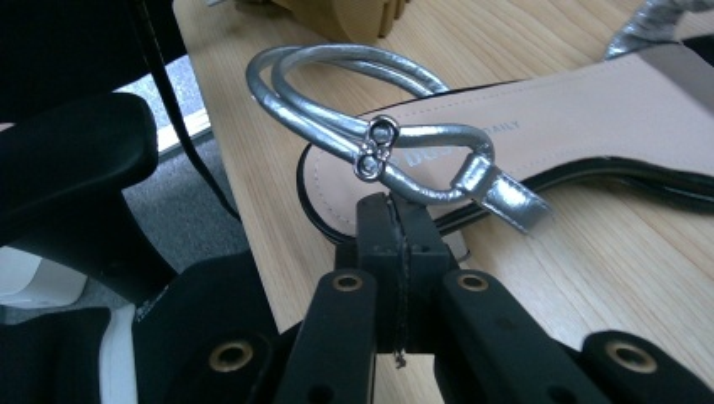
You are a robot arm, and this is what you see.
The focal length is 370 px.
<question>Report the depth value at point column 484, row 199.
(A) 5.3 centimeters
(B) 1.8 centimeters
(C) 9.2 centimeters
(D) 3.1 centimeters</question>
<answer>C</answer>
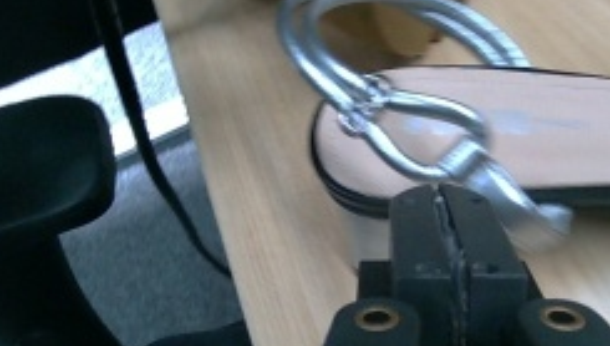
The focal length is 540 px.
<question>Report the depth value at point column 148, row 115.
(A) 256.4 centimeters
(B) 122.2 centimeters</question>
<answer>B</answer>
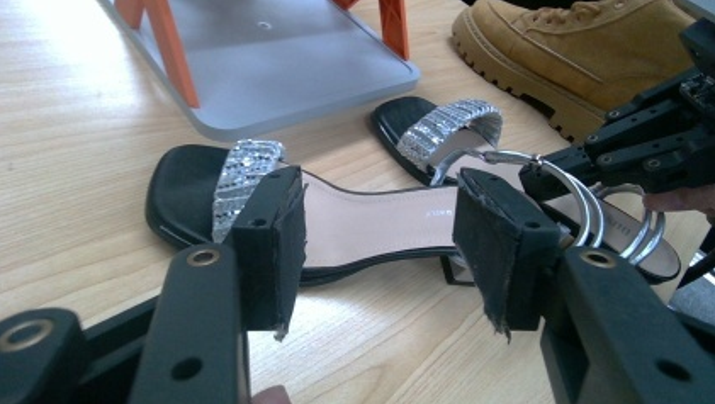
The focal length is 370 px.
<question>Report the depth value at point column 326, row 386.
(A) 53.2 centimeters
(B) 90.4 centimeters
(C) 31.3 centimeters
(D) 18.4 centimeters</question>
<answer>D</answer>
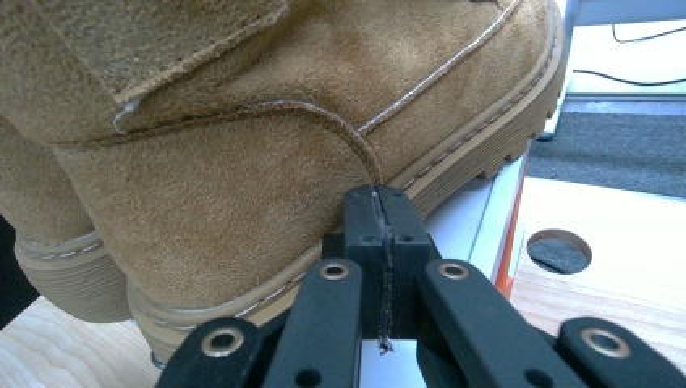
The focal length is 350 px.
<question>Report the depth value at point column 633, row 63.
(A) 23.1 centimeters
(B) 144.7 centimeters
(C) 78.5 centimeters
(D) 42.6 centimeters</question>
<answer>B</answer>
